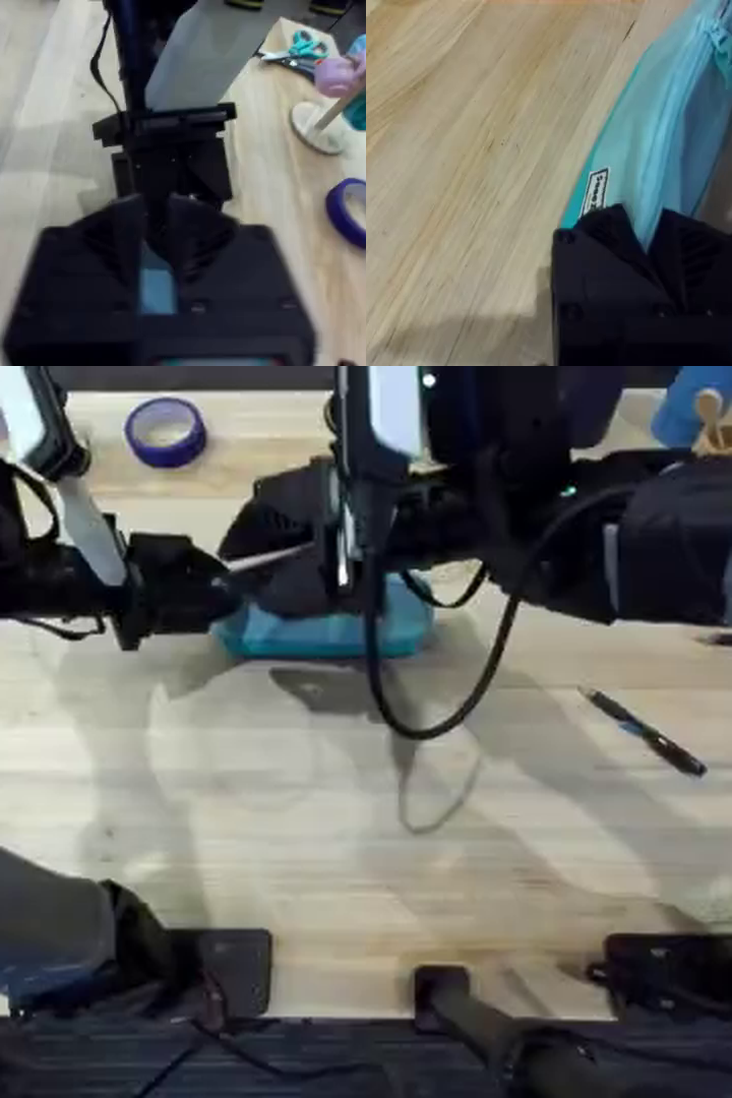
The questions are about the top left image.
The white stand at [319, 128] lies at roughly 59 centimeters from the camera.
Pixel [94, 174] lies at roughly 41 centimeters from the camera.
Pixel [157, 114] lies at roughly 26 centimeters from the camera.
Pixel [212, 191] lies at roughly 30 centimeters from the camera.
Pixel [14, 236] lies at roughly 34 centimeters from the camera.
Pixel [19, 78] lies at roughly 44 centimeters from the camera.
